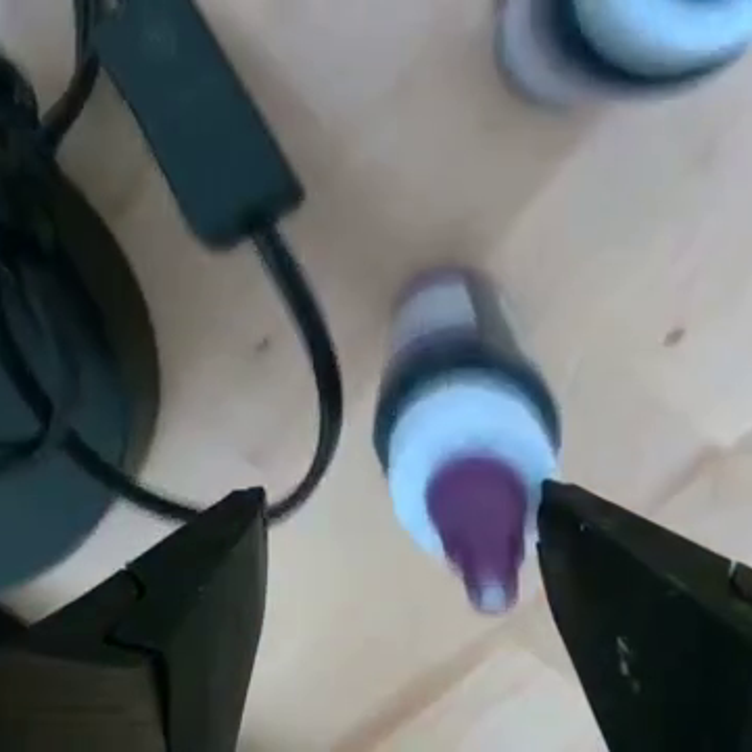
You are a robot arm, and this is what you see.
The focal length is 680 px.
Q: Estimate how far from the lens the small bottle seen at (x=466, y=408) is. [inches] Leave out the unit.
A: 4.1
Q: Give the horizontal offset in the image from the fingertips to the small bottle seen at (x=466, y=408). [inches] Leave out the unit. Count right as positive.
A: +0.4
